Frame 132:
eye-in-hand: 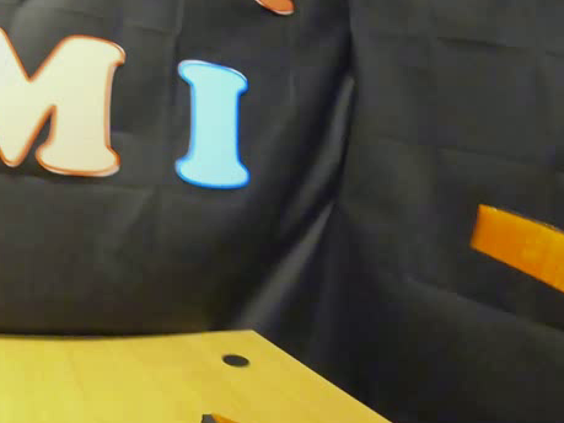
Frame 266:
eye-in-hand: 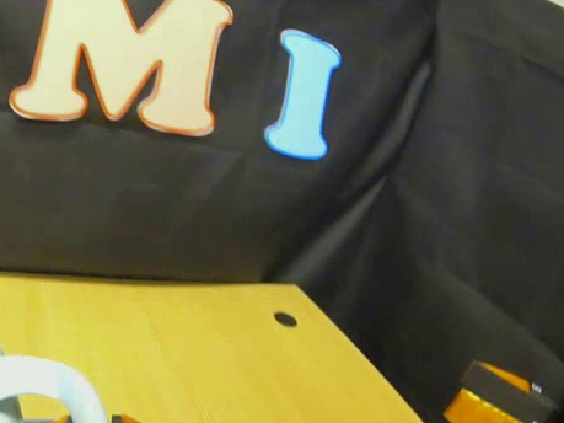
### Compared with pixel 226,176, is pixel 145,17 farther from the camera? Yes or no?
No.

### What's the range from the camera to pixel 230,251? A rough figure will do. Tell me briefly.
Estimated at 749 mm.

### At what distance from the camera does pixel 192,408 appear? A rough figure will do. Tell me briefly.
Close to 428 mm.

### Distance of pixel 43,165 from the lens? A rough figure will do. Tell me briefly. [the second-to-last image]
Around 504 mm.

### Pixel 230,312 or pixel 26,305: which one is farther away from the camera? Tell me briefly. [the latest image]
Pixel 230,312, by depth.

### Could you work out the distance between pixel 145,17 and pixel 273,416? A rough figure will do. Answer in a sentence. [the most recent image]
I'd say 648 mm.

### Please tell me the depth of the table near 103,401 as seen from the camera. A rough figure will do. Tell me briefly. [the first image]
395 mm.

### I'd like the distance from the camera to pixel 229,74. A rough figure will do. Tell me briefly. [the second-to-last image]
About 719 mm.

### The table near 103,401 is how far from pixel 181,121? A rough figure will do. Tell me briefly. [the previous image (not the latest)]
Just about 520 mm.

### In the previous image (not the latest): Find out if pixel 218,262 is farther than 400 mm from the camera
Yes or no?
Yes.

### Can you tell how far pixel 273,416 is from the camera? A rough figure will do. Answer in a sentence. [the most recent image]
Pixel 273,416 sits about 472 mm away.

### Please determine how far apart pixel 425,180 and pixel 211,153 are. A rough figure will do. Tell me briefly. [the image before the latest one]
Somewhere around 544 mm.

